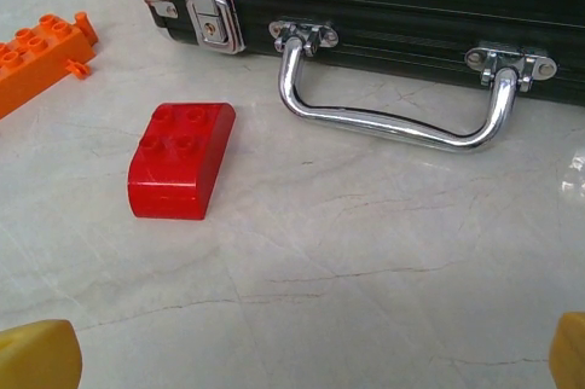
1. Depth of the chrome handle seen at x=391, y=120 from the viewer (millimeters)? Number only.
209
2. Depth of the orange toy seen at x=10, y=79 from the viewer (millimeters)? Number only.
258
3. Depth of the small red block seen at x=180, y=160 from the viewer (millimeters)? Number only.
200
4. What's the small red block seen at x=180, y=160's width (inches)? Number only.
1.4
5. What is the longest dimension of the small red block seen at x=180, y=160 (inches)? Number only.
2.2
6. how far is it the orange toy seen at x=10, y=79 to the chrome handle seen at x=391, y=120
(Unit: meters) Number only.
0.207
